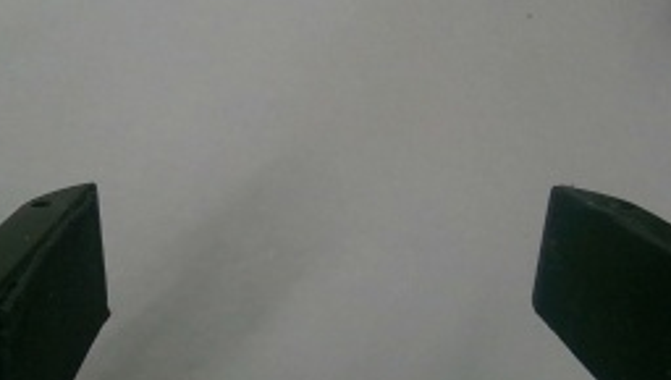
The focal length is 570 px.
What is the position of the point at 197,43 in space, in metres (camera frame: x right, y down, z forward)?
(-0.044, -0.046, 0.177)

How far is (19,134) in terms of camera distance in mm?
144

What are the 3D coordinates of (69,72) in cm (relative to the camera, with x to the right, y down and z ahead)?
(-7.7, -3.4, 15.7)

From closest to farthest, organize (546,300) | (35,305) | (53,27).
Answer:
(35,305) < (546,300) < (53,27)

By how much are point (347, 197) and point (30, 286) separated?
11.4 centimetres

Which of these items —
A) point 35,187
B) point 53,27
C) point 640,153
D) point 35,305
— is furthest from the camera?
point 640,153

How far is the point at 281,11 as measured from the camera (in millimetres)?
194

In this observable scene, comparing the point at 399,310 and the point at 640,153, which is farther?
the point at 640,153

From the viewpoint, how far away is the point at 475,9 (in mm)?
231

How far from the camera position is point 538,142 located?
0.694 feet

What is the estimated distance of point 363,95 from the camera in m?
0.19

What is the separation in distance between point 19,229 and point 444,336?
4.83 inches

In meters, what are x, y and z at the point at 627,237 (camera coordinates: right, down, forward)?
(0.042, 0.007, 0.088)

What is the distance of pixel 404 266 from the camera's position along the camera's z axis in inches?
6.73

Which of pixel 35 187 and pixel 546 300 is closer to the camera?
pixel 546 300

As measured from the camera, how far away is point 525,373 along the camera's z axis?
17.1 centimetres

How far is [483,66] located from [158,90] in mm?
120

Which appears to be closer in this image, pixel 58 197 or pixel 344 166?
pixel 58 197

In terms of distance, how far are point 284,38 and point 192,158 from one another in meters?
0.06

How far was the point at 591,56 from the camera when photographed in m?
0.24

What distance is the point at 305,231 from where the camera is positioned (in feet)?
0.54

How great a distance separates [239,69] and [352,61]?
0.04m

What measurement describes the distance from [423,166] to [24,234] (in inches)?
5.31
